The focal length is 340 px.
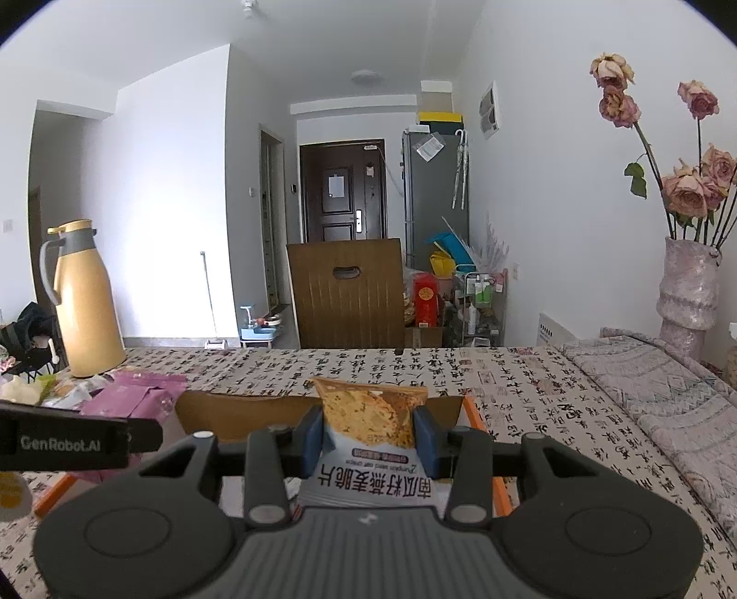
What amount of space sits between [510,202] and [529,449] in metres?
1.972

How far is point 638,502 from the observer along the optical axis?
4.7 cm

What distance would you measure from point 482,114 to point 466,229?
109.5 cm

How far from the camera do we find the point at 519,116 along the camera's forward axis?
1.364 metres

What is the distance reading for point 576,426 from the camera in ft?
1.141

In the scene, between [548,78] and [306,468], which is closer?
[306,468]

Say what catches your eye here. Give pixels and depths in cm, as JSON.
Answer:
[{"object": "box", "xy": [240, 415], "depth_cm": 33.6}, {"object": "folded quilt", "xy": [654, 383], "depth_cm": 39.7}, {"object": "pink packet", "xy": [134, 396], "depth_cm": 16.9}]

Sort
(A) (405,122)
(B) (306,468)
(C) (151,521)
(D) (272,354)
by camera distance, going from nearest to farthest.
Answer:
(C) (151,521), (B) (306,468), (D) (272,354), (A) (405,122)

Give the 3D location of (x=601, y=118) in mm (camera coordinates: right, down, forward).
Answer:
(713, -659, 718)

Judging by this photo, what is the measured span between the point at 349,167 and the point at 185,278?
2.771 metres

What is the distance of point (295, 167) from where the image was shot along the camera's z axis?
13.655ft

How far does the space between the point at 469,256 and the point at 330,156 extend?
2902mm

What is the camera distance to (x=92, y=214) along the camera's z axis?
2.422 meters

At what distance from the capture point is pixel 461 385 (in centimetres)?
47.8

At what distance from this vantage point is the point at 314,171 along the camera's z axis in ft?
14.179

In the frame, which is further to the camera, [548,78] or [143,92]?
[143,92]

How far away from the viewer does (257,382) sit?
0.510 metres

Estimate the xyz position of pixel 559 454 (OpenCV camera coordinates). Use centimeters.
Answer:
(4.9, 3.1, 7.5)
